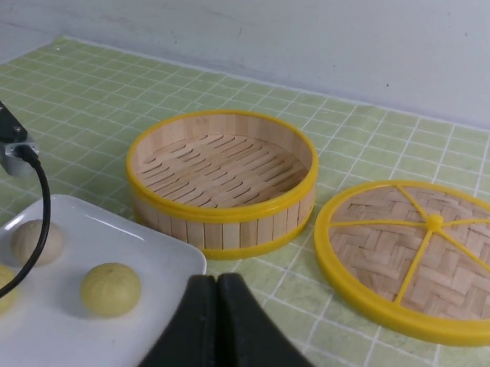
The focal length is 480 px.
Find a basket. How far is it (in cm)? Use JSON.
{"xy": [223, 163], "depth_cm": 61.3}
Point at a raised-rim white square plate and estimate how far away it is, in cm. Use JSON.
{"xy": [46, 334], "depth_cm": 43.2}
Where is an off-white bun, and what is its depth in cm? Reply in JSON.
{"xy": [28, 232], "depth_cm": 48.6}
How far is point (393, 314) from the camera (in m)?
0.422
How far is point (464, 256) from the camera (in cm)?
45.3
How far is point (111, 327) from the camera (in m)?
0.435
